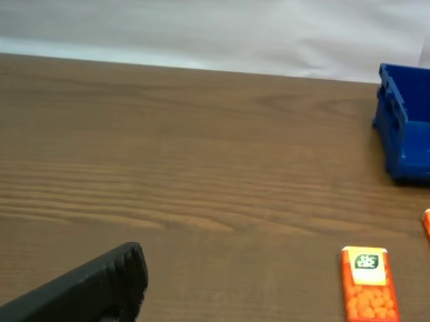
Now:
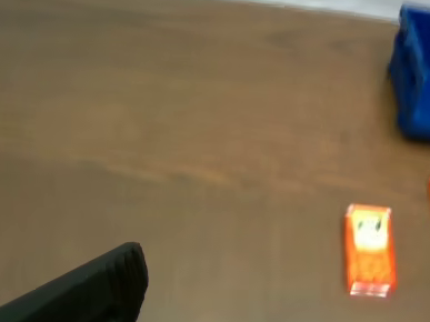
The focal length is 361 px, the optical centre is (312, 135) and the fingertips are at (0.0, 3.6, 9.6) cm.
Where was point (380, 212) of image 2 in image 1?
[377, 248]
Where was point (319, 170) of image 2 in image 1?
[313, 214]
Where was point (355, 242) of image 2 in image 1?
[353, 277]
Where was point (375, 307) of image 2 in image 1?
out of view
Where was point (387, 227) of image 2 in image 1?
[384, 261]
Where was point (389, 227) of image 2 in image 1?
[387, 261]
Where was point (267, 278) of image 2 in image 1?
[264, 318]
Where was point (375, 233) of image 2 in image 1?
[373, 268]
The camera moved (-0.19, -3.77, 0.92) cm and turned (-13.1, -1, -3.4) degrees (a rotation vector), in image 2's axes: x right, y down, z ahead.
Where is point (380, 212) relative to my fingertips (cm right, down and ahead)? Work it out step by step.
Same point in image 1: (377, 248)
Lens distortion: small
Without the rotation = (377, 248) rotated by (13.1, 1, 3.4) degrees = (376, 166)
Shift in y = 166 - 212 = -46 px
Pixels from centre = 166 - 135 = 31 px
Depth = (focal length * move down - pixels from centre * move ahead) / shift = (361 * (-3.77) - 31 * 0.92) / (-46) = (-1360.97 - 28.52) / (-46) = -1389.49 / (-46) = 30.2 cm
Right of the camera = (x - centre x) * depth / focal length = (380 - 312) * 30.2 / 361 = 5.7 cm
Down from the camera = (y - centre y) * depth / focal length = (212 - 135) * 30.2 / 361 = 6.4 cm
Offset = (right, down, depth) - fingertips = (5.7, 6.4, 30.2) - (0.0, 3.6, 9.6) = (5.7, 2.8, 20.6) cm
Would the fingertips close on that exact spot? no
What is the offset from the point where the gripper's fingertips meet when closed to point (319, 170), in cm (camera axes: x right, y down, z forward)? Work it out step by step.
Same point in image 1: (313, 214)
Lens distortion: small
Without the rotation = (313, 214) rotated by (13.1, 1, 3.4) degrees = (317, 130)
Shift in y = 130 - 170 = -40 px
Pixels from centre = 130 - 135 = -5 px
Depth = (focal length * move down - pixels from centre * move ahead) / shift = (361 * (-3.77) - (-5) * 0.92) / (-40) = (-1360.97 - (-4.6)) / (-40) = -1356.37 / (-40) = 33.9 cm
Right of the camera = (x - centre x) * depth / focal length = (319 - 312) * 33.9 / 361 = 0.7 cm
Down from the camera = (y - centre y) * depth / focal length = (170 - 135) * 33.9 / 361 = 3.3 cm
Offset = (right, down, depth) - fingertips = (0.7, 3.3, 33.9) - (0.0, 3.6, 9.6) = (0.7, -0.3, 24.3) cm
Would the fingertips close on that exact spot? no
